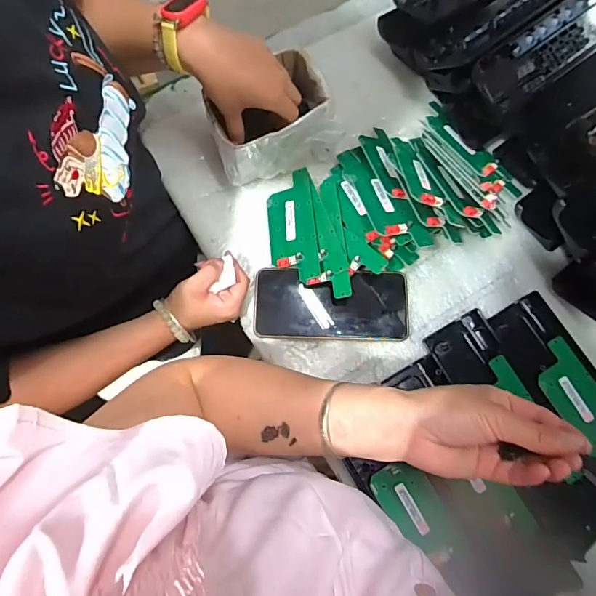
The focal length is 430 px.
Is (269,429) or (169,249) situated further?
(169,249)

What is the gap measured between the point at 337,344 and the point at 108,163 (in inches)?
11.09

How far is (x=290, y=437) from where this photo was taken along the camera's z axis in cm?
33.3

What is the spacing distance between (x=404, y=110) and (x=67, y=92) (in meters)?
0.395

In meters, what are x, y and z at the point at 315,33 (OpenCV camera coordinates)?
(0.023, -0.361, 0.581)

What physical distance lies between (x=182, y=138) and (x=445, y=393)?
1.356 feet

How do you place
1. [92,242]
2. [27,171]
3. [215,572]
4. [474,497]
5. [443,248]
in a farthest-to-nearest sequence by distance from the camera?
[443,248] → [474,497] → [92,242] → [27,171] → [215,572]

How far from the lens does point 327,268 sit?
454 mm

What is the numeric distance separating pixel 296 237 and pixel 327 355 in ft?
0.441

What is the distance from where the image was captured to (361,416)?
0.317m

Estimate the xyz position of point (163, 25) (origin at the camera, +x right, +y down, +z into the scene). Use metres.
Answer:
(-0.114, -0.232, 0.363)

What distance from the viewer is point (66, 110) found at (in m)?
0.290

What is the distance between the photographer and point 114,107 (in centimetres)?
33.7

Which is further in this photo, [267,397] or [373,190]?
[373,190]

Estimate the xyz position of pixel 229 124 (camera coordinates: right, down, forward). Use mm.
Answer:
(-71, -178, 439)

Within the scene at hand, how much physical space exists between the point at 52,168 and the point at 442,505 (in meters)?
0.441

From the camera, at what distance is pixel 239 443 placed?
345 mm

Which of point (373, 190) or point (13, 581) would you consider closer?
point (13, 581)

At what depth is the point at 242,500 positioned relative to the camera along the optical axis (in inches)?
9.53

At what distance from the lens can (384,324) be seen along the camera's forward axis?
455mm

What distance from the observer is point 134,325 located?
0.422m

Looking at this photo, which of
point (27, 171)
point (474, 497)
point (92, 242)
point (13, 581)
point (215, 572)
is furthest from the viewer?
point (474, 497)

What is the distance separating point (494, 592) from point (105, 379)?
16.20 inches
